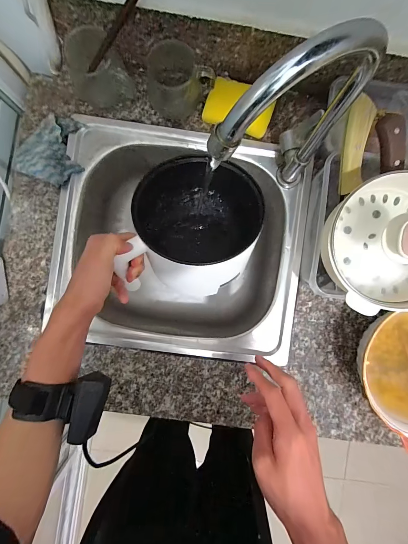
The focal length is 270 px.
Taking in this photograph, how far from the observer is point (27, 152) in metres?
0.420

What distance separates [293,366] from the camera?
0.454 m

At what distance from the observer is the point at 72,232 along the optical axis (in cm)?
44.4

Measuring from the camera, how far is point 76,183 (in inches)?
17.24

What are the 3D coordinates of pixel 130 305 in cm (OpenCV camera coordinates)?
(-15.4, 7.1, 56.3)

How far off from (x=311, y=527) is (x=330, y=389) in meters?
0.246

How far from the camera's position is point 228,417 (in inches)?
17.67

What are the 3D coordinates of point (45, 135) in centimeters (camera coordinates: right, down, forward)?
(-25.1, -21.6, 42.6)

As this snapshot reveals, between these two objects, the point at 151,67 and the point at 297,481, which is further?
the point at 151,67

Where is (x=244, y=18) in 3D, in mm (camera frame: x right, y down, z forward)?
(54, -333, 354)

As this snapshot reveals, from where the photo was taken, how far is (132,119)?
45.0 centimetres

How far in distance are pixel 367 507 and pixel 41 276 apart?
81.57 inches

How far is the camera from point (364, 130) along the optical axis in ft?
1.163

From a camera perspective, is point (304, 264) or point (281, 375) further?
point (304, 264)

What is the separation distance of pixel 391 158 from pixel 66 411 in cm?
50.9

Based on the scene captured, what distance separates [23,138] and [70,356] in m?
0.366

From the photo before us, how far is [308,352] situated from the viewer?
455 millimetres

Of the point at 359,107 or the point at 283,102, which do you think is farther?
the point at 283,102

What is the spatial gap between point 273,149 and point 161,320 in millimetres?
396

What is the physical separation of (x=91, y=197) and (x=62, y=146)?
103 millimetres

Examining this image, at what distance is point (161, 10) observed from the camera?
35.4 cm

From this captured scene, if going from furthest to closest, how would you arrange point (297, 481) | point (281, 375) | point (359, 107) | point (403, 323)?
point (403, 323) → point (359, 107) → point (281, 375) → point (297, 481)

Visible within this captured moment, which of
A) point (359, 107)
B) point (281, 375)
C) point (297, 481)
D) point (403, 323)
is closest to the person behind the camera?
point (297, 481)
